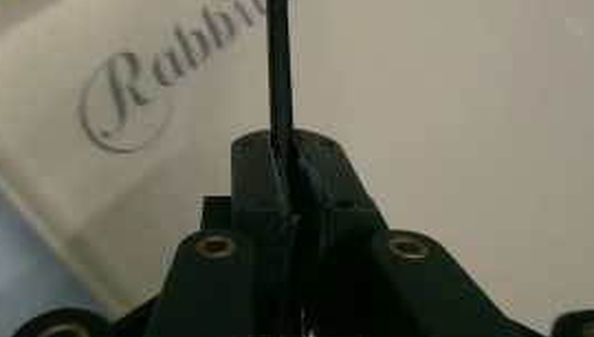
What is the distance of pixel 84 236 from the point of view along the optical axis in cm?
13.1

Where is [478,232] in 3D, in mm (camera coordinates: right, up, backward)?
(60, -21, -168)

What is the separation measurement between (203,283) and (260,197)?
0.021 m

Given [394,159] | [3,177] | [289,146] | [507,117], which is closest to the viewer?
[289,146]

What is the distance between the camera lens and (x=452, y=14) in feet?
0.676

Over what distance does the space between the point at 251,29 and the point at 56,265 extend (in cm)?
10.5

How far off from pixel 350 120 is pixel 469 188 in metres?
0.047

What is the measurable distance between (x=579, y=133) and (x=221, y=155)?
0.464 feet

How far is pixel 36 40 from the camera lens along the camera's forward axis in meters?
0.149

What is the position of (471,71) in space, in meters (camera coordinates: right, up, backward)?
(0.068, 0.039, -0.196)

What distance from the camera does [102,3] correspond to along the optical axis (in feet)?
0.530

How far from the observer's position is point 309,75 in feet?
0.571

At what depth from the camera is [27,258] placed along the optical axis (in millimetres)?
126

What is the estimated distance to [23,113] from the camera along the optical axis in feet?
0.457

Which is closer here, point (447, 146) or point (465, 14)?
point (447, 146)

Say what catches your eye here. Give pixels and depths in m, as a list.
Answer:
- chopstick [276, 9]: 0.111 m
- tray [489, 98]: 0.193 m

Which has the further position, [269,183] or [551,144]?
[551,144]

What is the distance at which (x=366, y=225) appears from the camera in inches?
3.07
